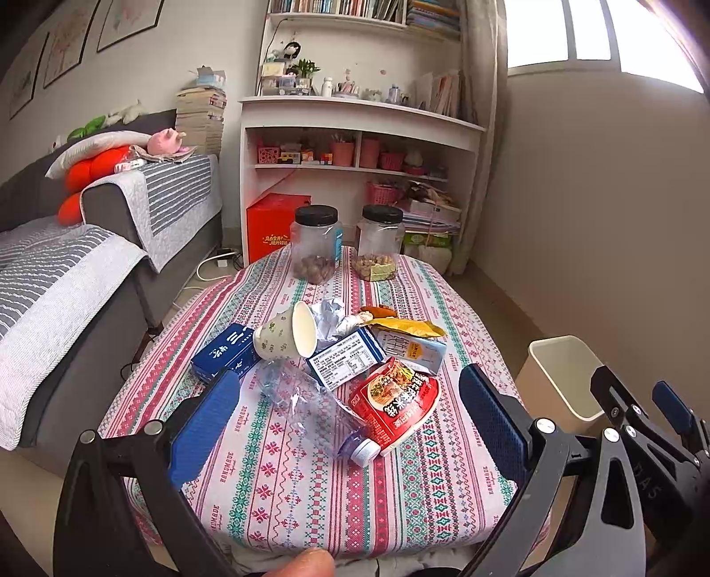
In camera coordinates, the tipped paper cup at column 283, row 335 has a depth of 13.8 inches.
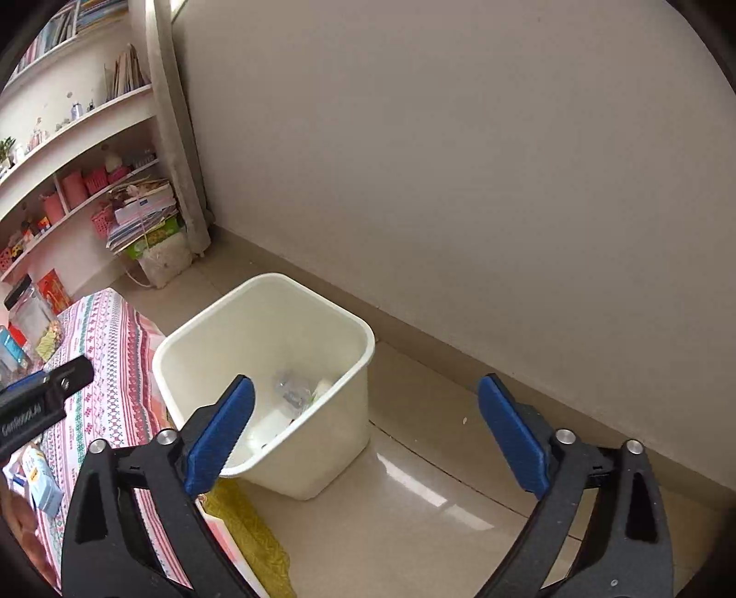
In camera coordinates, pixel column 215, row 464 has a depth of 2.7 inches.
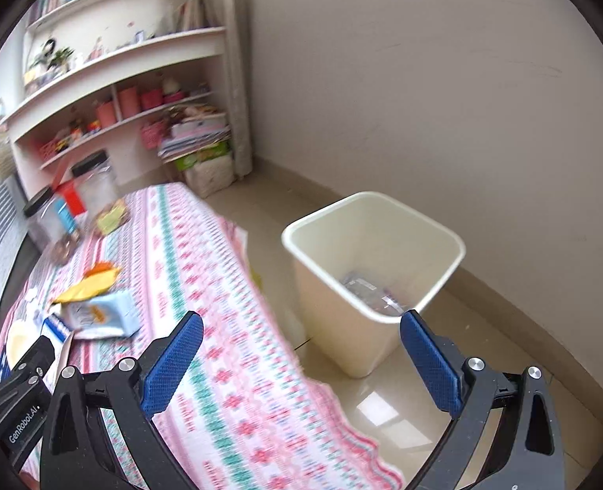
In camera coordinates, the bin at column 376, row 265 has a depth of 19.4 inches.
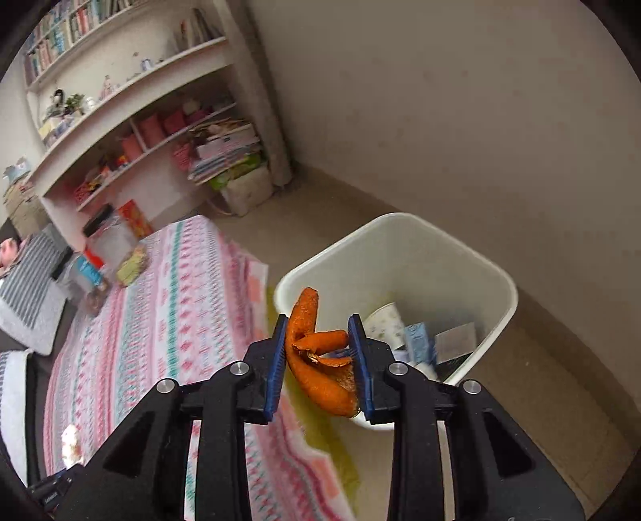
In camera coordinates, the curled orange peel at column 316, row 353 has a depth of 4.0 inches.
